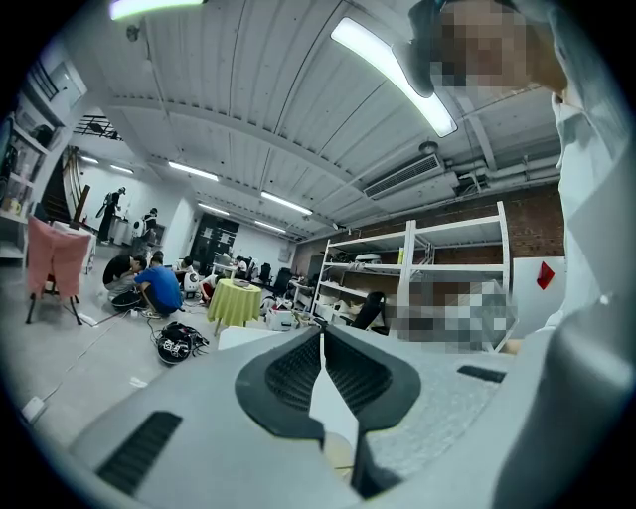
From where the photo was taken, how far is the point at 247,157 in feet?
8.246

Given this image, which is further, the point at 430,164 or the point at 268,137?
the point at 268,137

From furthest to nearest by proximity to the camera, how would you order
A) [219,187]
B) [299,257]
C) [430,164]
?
[299,257] → [219,187] → [430,164]

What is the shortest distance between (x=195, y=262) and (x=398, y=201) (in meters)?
6.238

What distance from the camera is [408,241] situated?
165.8 centimetres

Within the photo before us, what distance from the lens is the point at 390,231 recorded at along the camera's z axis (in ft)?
9.323

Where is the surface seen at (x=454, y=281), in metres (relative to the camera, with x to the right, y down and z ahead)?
(1.756, 0.373, 1.554)

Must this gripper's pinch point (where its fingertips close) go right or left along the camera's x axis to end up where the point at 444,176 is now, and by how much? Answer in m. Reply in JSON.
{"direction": "right", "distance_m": 1.561}

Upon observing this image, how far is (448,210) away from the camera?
1.853m

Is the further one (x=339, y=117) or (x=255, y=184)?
(x=255, y=184)

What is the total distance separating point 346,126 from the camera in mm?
1562

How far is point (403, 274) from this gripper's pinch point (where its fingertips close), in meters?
1.789

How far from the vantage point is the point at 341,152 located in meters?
2.032

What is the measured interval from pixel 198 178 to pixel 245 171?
1.953 meters

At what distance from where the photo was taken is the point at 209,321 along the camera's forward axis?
1.664 m

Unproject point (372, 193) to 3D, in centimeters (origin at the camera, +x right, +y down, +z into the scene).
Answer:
(89.7, -102.9, 240.0)

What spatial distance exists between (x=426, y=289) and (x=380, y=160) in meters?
2.013

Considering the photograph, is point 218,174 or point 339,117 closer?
point 339,117

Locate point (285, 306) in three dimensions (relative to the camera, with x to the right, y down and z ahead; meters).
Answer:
(-0.664, 1.045, 2.800)

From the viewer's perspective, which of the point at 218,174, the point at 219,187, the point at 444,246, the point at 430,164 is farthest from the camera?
the point at 219,187

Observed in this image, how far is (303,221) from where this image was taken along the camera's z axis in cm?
496.1

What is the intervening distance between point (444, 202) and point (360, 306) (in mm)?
2044

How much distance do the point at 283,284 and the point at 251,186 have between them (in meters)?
3.063

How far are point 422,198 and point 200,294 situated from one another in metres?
4.676

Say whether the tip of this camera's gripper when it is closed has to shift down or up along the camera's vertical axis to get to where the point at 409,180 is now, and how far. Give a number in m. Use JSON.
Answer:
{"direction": "up", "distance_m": 1.052}

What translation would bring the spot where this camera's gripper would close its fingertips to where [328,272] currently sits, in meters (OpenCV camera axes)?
(0.205, 0.429, 3.545)

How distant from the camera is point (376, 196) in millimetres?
2486
